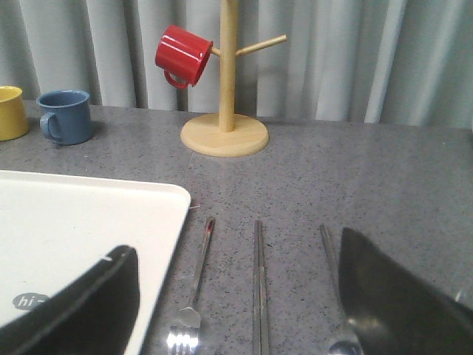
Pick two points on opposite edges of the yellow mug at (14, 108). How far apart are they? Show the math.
Actual span: about 8.6 cm
Edge pixels: (14, 86), (14, 137)
Apparent span = 137 - 86 = 51 px
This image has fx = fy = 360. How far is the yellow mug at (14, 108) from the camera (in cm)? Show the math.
Distance from the camera = focal length * actual span / apparent span = 360 * 8.6 / 51 = 60.7 cm
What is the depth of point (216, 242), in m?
0.397
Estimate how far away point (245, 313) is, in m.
0.321
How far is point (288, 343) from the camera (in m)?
0.299
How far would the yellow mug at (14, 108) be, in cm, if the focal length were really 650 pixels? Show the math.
Distance from the camera = focal length * actual span / apparent span = 650 * 8.6 / 51 = 109.6 cm
